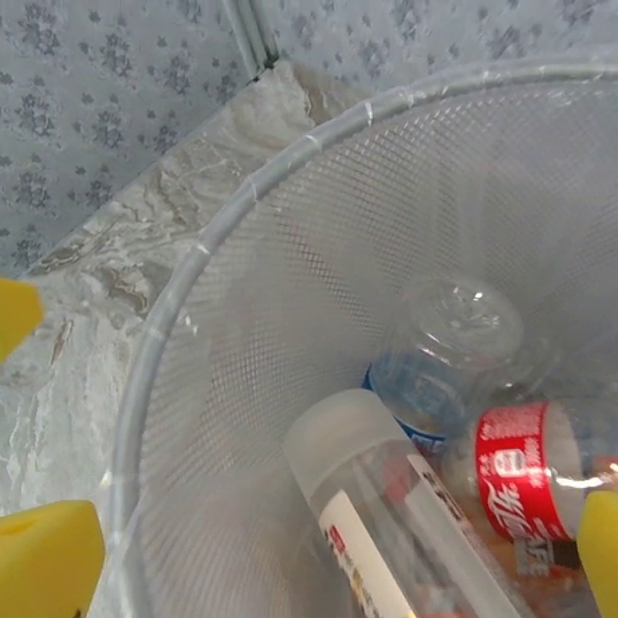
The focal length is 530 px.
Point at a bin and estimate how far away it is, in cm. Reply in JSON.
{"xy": [593, 184], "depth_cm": 21.7}
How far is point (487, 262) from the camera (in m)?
0.269
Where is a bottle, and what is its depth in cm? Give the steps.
Pixel: (456, 331)
Opposite edges: (393, 324), (486, 389)
Size in the image = √((486 - 393)² + (389 - 324)²) = 113 px
Actual size ≈ 5.9 cm
Depth = focal length × actual size / size in the image = 530 × 5.9 / 113 = 27.7 cm
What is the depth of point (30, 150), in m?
0.588
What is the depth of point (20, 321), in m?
0.196
